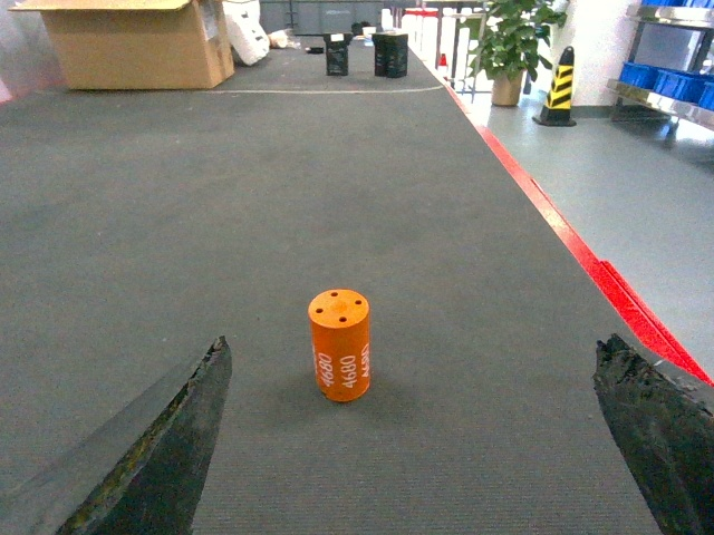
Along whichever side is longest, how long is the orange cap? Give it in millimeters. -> 88
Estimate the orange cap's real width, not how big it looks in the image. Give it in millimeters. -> 42
